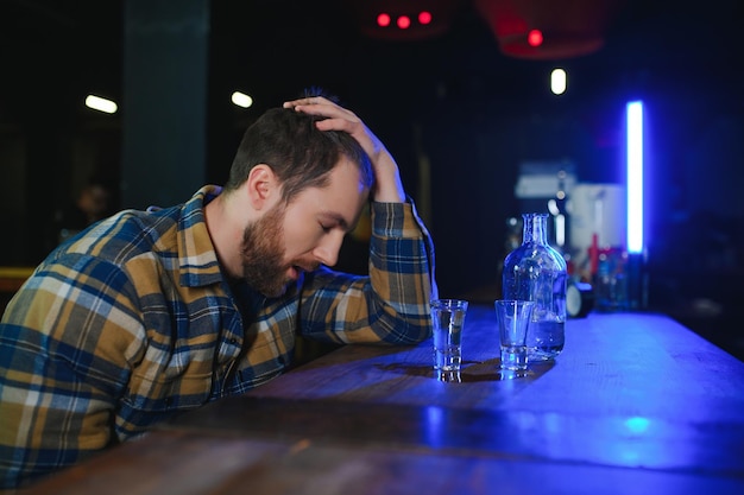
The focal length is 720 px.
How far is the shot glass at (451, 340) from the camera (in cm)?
127.1
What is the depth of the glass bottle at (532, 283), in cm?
158.2
